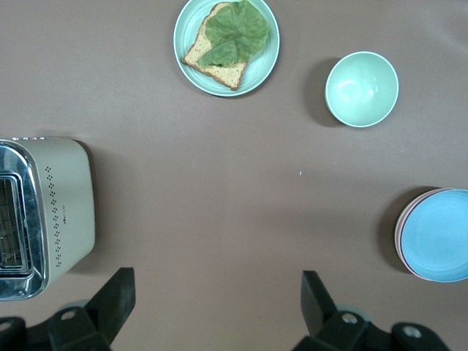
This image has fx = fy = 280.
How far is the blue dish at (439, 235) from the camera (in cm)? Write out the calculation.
Real size ≈ 19.1 cm
Opposite edges: (431, 190), (431, 280)
Apparent size = 280 - 190 = 90 px
Distance = focal length · real size / apparent size = 280 · 19.1 / 90 = 59.4 cm
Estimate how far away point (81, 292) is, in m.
0.623
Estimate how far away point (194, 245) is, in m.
0.609
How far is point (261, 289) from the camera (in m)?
0.625
